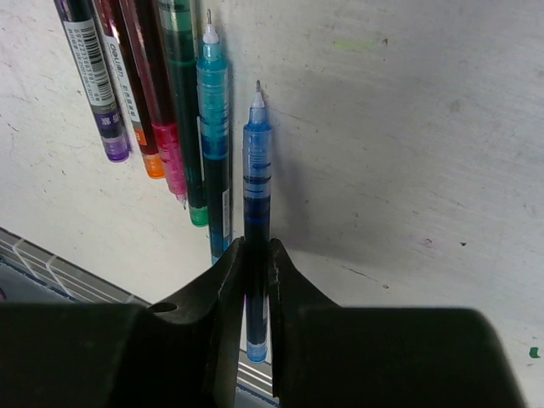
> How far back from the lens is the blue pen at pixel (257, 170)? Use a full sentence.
In this image, the depth of the blue pen at pixel (257, 170) is roughly 0.114 meters.
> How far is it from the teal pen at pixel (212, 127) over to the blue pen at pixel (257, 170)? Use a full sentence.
The actual distance between the teal pen at pixel (212, 127) and the blue pen at pixel (257, 170) is close to 0.020 meters.
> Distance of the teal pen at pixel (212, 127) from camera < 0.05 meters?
No
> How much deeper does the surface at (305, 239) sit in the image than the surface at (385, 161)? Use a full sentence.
The range offset of the surface at (305, 239) beyond the surface at (385, 161) is 0.041 meters.
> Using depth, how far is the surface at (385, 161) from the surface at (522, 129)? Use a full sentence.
The straight-line distance between the surface at (385, 161) and the surface at (522, 129) is 0.034 meters.
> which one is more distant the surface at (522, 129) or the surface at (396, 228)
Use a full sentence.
Between the surface at (396, 228) and the surface at (522, 129), the one that lies farther from the camera is the surface at (396, 228).
